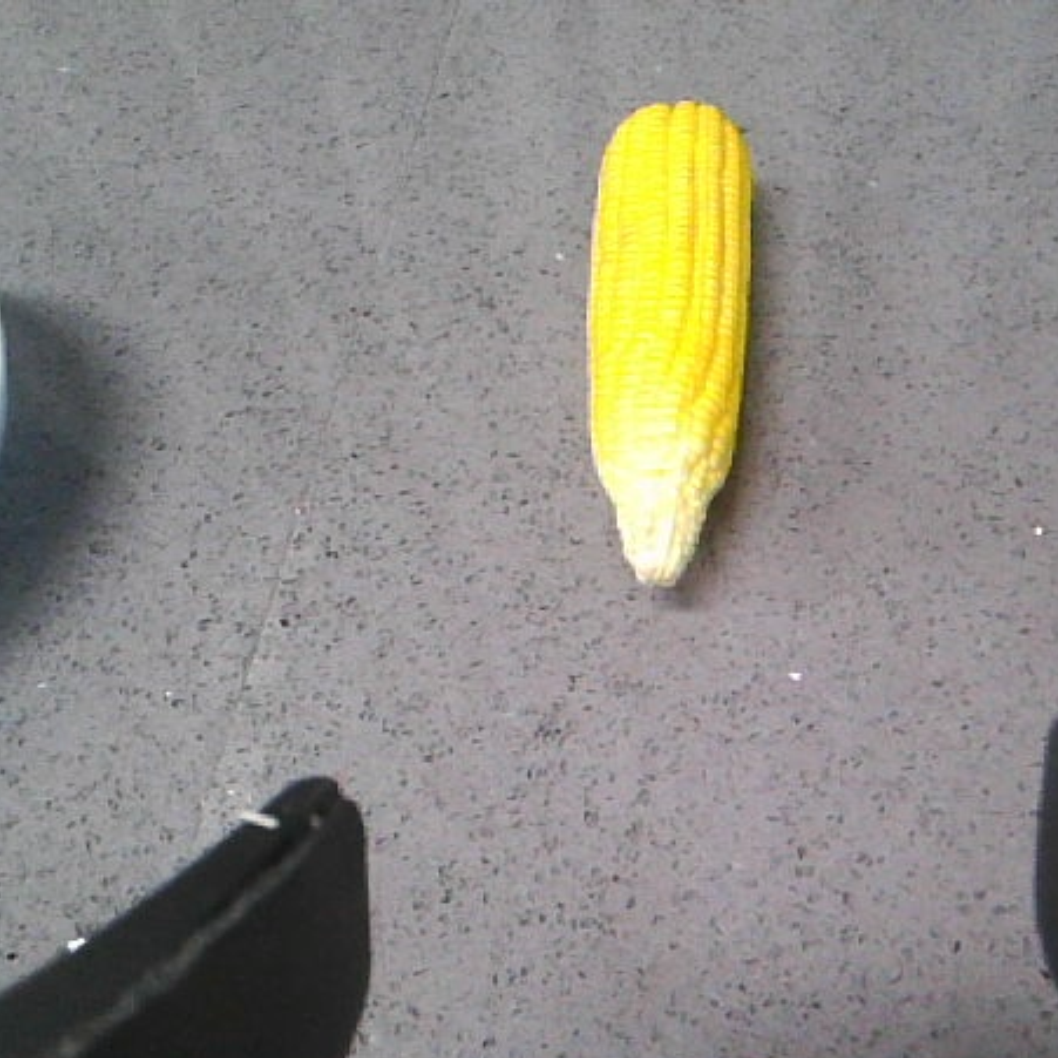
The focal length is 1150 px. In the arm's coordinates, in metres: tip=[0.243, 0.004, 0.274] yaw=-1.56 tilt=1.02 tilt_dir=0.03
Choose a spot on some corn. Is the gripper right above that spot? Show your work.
Corn: at (672, 252)
Where the gripper would land: below the picture
Gap right in the picture ~ -0.012 m
Gap up in the picture ~ 0.232 m
Picture right, in the arm's axes = (cos(yaw), sin(yaw)) = (cos(-1.56), sin(-1.56)) = (0.011, -1.000)
Picture up, in the arm's axes = (-sin(yaw), cos(yaw)) = (1.000, 0.011)
Move = gap right * picture right + gap up * picture up = -0.012 * (0.011, -1.000) + 0.232 * (1.000, 0.011) = (0.232, 0.015) m
New position = tip + move = (0.243, 0.004) + (0.232, 0.015) = (0.475, 0.019) m
Distance to move = sqrt(0.232**2 + 0.015**2) = 0.232 m
Lined up (within 0.02 m)? 0.232 >= 0.02, so no
